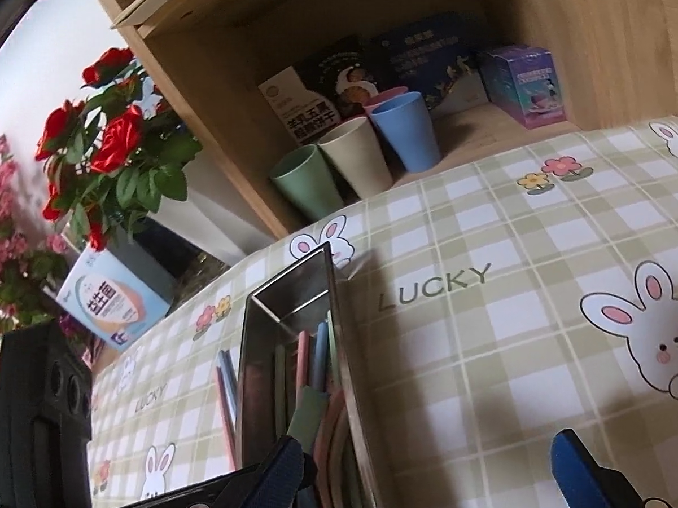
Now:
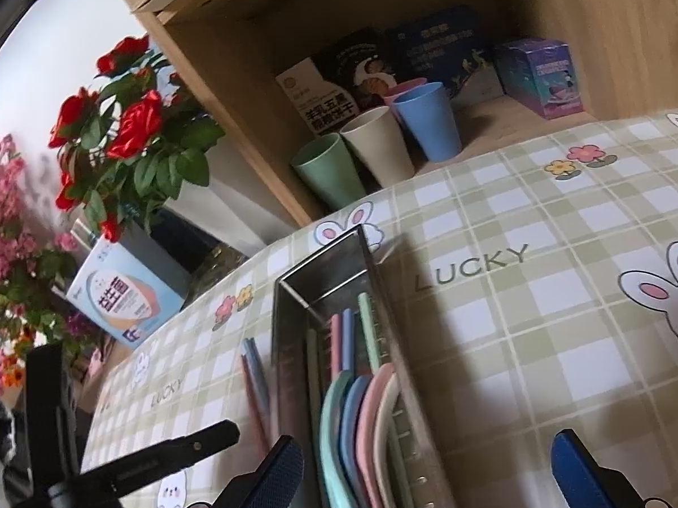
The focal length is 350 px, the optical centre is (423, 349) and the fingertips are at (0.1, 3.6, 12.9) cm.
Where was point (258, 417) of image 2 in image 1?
[230, 428]
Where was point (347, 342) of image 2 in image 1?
[317, 358]
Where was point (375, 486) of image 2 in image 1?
[330, 502]
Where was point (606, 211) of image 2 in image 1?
[575, 228]
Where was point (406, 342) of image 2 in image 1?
[365, 363]
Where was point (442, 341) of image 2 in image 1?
[399, 363]
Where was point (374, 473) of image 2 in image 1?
[329, 490]
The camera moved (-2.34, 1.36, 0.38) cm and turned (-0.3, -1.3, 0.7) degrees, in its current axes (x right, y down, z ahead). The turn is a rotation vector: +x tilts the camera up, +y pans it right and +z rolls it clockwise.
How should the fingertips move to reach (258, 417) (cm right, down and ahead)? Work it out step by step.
Same point in image 1: (230, 428)
Lens distortion: too large to triangulate
Depth ≈ 26.5 cm
Right of the camera ≈ -13.8 cm
Down from the camera ≈ 5.7 cm
From the fingertips = (right, down, depth) − fingertips = (-13.8, 5.7, 26.5) − (0.1, 3.6, 12.9) = (-13.9, 2.1, 13.6) cm
Would closing now pinch that exact spot? no
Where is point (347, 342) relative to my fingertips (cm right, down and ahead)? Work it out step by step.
Same point in image 1: (317, 358)
Lens distortion: too large to triangulate
Depth ≈ 25.8 cm
Right of the camera = (x − centre x) × depth / focal length = (347 − 423) × 25.8 / 350 = -5.6 cm
Down from the camera = (y − centre y) × depth / focal length = (342 − 349) × 25.8 / 350 = -0.5 cm
From the fingertips = (right, down, depth) − fingertips = (-5.6, -0.5, 25.8) − (0.1, 3.6, 12.9) = (-5.7, -4.1, 12.9) cm
Would closing now pinch that exact spot? no
